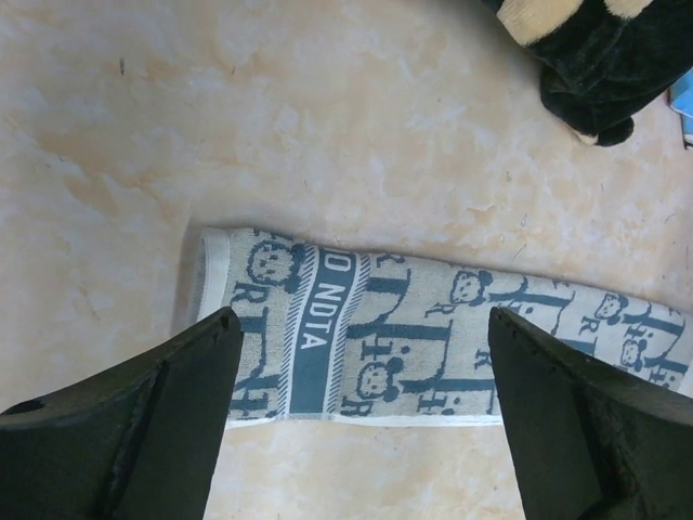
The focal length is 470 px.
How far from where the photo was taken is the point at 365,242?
12.26 inches

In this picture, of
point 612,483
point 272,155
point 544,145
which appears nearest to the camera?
point 612,483

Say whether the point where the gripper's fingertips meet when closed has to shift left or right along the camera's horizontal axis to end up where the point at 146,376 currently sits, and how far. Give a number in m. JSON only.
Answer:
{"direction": "left", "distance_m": 0.044}

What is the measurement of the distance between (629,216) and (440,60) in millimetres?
237

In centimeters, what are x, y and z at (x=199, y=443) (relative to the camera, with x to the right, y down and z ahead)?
(-3.5, 4.4, 11.3)

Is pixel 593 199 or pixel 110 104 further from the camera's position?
pixel 593 199

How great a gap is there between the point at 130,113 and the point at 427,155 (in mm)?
183

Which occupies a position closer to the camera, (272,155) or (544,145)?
(272,155)

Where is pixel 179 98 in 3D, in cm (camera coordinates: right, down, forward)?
(-9.0, -8.7, 25.3)

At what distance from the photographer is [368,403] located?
324mm

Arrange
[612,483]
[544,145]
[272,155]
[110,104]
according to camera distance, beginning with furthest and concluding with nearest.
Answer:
[544,145] > [272,155] > [110,104] > [612,483]

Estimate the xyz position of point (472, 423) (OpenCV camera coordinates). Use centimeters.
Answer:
(10.2, 13.2, 37.3)

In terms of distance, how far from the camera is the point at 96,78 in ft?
0.78

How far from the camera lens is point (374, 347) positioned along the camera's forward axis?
0.32 m

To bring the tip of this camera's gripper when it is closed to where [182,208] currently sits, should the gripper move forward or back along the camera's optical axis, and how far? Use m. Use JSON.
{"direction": "forward", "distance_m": 0.114}

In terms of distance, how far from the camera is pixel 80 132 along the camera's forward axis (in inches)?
9.38

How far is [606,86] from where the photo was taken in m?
0.31

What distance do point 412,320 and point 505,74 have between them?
190 mm

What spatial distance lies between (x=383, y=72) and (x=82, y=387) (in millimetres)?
264

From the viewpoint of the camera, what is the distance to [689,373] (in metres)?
0.49

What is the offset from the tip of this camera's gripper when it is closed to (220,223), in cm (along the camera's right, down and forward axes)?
(-7.8, -4.0, 12.2)

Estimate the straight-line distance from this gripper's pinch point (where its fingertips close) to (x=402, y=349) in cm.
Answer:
18.8

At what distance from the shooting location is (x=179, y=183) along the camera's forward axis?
0.26 metres

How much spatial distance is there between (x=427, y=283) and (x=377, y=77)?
13.8cm

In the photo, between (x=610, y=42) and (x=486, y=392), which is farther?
(x=486, y=392)

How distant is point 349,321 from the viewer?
312 mm

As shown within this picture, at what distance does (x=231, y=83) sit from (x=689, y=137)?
415 mm
